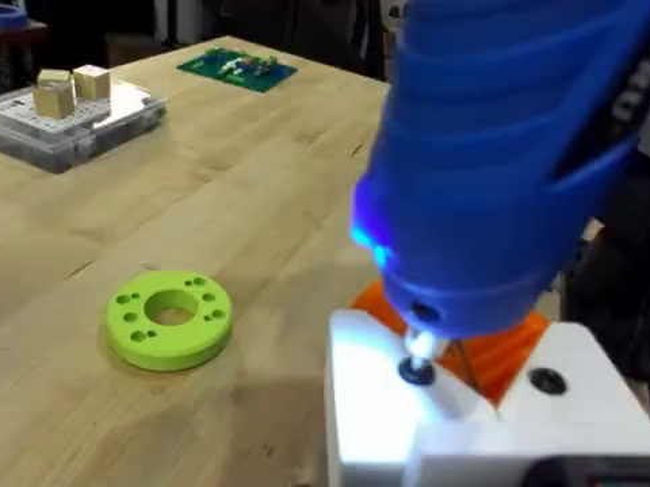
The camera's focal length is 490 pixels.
1. how far the screw at x=417, y=375 from the surface at x=438, y=222
Report lengths in cm. It may not be in the frame, in which case answer NOT_FOUND.
3.2
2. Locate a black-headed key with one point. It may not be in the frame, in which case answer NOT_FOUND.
NOT_FOUND
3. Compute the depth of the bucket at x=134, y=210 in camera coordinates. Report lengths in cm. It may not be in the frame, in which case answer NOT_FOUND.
NOT_FOUND
